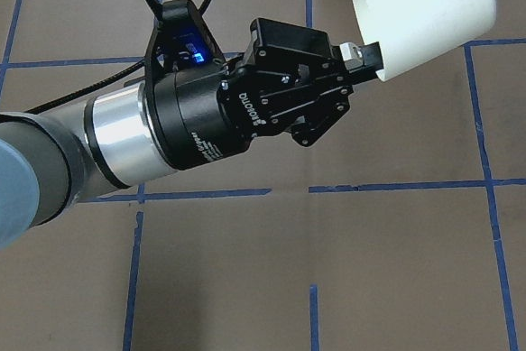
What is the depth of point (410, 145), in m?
0.903
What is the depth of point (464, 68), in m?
0.952
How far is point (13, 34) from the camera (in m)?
1.033
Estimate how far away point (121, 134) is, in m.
0.464
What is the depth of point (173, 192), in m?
0.898
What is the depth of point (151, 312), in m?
0.825
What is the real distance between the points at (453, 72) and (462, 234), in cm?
26.0
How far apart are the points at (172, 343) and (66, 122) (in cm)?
41.0
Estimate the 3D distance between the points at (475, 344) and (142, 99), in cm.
53.0
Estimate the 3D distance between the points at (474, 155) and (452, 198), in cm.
7.8
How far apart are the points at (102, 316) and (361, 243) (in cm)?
35.5
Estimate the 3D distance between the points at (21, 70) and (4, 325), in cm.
40.7
